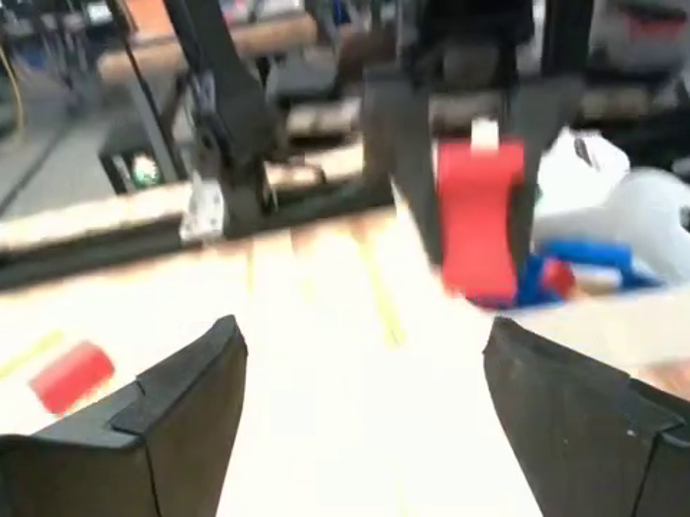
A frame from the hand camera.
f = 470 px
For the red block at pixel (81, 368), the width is 3.7 cm.
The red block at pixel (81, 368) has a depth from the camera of 38.8 cm.
